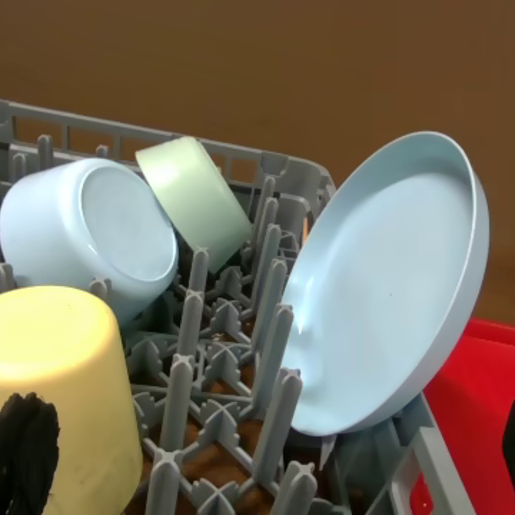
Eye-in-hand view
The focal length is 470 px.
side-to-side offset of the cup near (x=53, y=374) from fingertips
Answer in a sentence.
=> To line the gripper up with the cup near (x=53, y=374), it needs to move 74 mm left.
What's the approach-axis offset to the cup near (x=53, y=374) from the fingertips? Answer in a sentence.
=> The cup near (x=53, y=374) lies ahead of the gripper tips, along the gripper axis, by 49 mm.
